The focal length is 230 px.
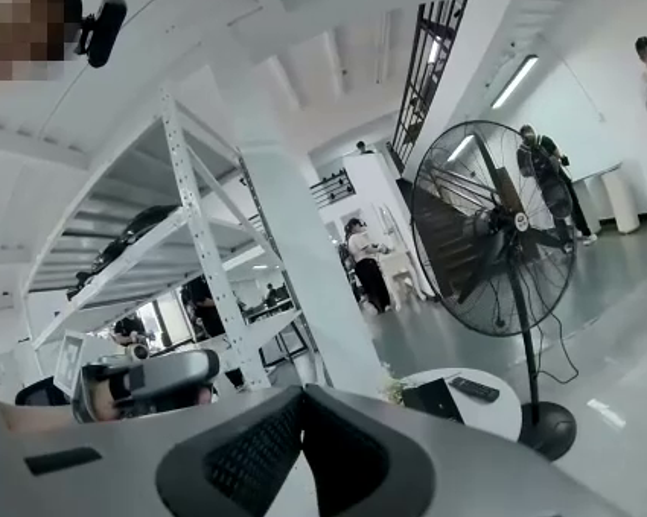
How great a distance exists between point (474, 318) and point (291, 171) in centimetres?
96.1

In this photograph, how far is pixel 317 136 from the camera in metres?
6.606

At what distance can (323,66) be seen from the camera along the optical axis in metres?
4.965

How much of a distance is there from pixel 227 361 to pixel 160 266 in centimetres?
63.5

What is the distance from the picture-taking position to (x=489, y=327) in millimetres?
698

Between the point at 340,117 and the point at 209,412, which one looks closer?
the point at 209,412

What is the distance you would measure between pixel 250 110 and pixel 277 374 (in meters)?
2.630

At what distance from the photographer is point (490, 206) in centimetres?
71.6

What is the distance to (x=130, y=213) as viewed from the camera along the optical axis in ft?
3.438

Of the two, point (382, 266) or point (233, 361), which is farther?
point (382, 266)

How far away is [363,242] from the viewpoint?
3.539 metres

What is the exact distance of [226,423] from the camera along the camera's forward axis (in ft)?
0.206

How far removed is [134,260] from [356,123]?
7.193m

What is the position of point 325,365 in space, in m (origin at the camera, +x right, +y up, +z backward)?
(0.010, -0.483, -0.969)

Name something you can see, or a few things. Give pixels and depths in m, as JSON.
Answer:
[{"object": "telephone", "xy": [477, 388], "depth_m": 0.519}, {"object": "table", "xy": [500, 418], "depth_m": 0.395}]

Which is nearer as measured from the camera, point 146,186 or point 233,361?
point 233,361

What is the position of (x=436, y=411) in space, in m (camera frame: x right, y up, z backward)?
(0.273, -0.358, -0.452)

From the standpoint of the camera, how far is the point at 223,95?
3.541 ft
